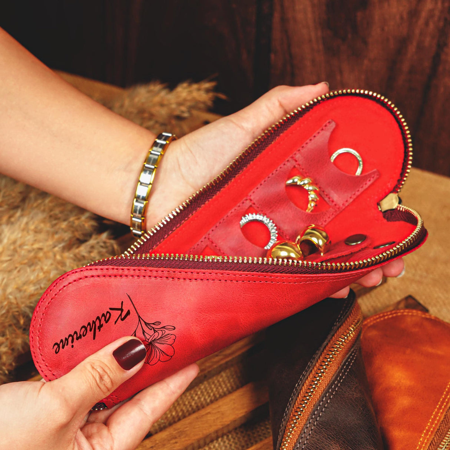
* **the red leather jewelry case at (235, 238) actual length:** 21.0 cm.
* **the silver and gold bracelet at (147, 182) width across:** 0.8 cm.
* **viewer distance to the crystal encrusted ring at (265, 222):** 31.8 cm.
